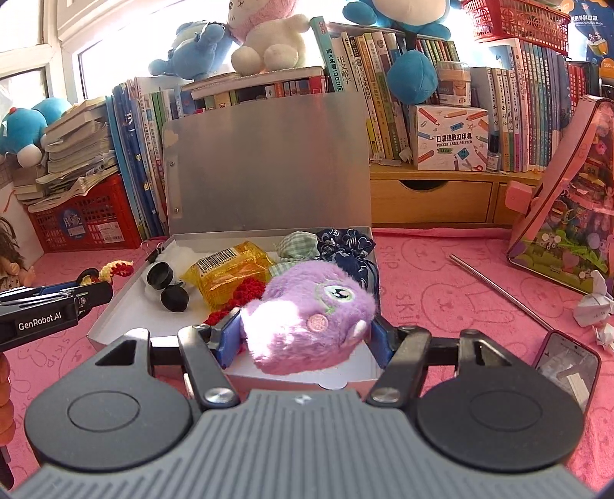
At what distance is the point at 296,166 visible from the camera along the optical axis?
38.8 cm

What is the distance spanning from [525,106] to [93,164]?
72.1 cm

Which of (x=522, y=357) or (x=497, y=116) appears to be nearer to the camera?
(x=522, y=357)

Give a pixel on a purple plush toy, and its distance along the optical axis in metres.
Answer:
[307,314], 0.113 metres

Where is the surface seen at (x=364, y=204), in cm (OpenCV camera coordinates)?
(8.0, -5.5, 37.5)

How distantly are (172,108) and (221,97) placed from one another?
0.278 feet

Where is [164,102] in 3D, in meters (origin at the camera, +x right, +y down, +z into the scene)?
(-0.226, -0.231, 0.381)

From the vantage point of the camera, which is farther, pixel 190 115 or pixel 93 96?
pixel 93 96

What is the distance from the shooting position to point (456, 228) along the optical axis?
396 millimetres

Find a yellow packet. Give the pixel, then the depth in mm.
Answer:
[230, 273], 295 mm

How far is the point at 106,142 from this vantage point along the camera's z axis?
37.8 centimetres

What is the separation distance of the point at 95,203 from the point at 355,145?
0.471m

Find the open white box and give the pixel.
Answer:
(115, 306)

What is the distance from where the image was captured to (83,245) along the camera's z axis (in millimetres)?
488

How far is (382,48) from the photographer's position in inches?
13.79

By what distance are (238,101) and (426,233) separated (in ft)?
1.135

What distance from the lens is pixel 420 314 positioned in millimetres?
273

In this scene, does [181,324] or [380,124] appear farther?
[380,124]

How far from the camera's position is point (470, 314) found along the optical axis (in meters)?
0.260

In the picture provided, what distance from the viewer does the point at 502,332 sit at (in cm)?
23.0
